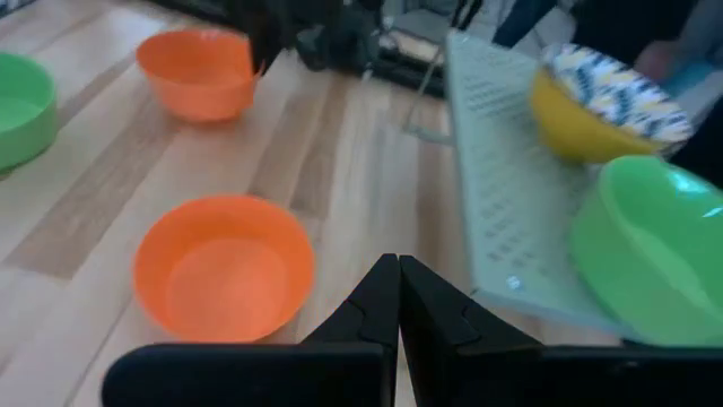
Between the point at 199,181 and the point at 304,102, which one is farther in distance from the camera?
the point at 304,102

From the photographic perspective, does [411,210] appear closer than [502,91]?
No

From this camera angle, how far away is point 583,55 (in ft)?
0.98

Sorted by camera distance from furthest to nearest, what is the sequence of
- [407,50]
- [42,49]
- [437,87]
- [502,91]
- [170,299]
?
[407,50] > [437,87] > [42,49] > [502,91] > [170,299]

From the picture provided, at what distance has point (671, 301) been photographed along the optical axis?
16.7 centimetres

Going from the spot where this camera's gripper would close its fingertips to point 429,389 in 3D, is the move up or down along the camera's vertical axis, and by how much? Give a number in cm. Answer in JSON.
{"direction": "down", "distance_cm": 1.8}

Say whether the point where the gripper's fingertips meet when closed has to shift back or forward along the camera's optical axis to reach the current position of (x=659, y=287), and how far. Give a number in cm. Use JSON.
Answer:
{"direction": "forward", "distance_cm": 5.9}

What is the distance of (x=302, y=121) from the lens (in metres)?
0.44

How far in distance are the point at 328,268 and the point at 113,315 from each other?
0.16 m

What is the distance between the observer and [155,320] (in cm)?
22.3

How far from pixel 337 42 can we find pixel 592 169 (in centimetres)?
37.3

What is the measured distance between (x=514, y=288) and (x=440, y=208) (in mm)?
224

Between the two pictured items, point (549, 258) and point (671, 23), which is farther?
point (671, 23)

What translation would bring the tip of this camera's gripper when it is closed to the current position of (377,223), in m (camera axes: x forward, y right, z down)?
(0.267, -0.001, -0.002)

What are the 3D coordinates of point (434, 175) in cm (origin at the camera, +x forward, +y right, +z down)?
(44.9, 8.1, -3.8)

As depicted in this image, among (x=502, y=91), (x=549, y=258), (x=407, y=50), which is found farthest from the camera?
(x=407, y=50)

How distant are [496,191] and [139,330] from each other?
0.26 metres

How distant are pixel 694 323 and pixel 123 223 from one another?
1.224 ft

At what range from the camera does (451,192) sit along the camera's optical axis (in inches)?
17.26

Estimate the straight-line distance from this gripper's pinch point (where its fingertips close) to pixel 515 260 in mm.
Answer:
124

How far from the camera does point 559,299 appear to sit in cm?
19.9

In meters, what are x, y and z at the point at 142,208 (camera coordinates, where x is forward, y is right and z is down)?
(0.309, -0.192, 0.001)

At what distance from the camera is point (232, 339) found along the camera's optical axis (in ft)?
0.86

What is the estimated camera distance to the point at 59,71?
377 mm

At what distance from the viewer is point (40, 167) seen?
1.001 ft

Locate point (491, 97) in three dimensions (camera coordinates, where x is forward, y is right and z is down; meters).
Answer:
(0.327, 0.111, -0.098)

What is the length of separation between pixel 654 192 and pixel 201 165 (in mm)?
374
